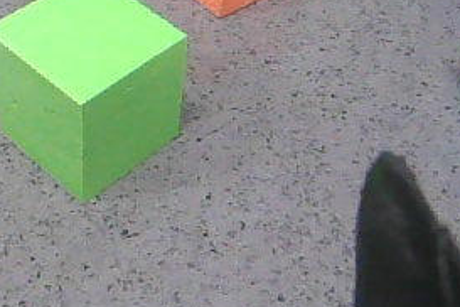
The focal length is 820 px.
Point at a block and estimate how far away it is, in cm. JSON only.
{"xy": [86, 63], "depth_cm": 32.8}
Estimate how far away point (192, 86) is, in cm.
40.9
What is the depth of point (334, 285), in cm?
33.2
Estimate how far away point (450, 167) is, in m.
0.38
